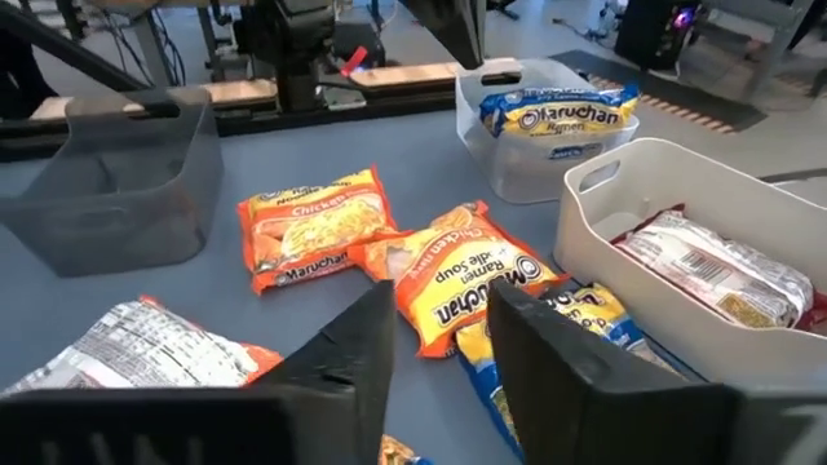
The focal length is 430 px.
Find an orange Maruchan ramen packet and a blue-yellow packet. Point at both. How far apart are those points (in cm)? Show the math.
Orange Maruchan ramen packet: pixel (303, 221), depth ~ 33.2 cm
Blue-yellow packet: pixel (535, 110), depth ~ 37.4 cm
Offset in the image plane ~ 21.8 cm
Depth offset = 37.4 - 33.2 = 4.2 cm
Straight-line distance = sqrt(offset in the image plane**2 + depth offset**2) = sqrt(21.8**2 + 4.2**2) = 22.2 cm
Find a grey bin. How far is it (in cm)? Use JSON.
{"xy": [110, 215], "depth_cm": 32.3}
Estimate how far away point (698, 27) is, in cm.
291.1
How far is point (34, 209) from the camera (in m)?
0.306
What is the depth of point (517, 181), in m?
0.416
